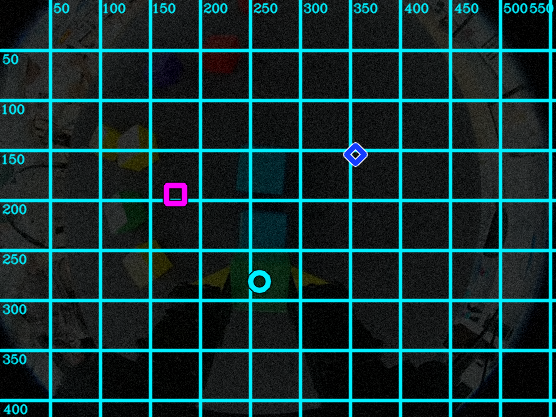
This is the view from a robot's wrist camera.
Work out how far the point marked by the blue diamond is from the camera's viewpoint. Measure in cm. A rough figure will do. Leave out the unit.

14

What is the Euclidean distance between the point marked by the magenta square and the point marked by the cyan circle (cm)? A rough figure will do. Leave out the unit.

11

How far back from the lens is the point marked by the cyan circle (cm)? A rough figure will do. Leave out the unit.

8

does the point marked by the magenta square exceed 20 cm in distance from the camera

Nope.

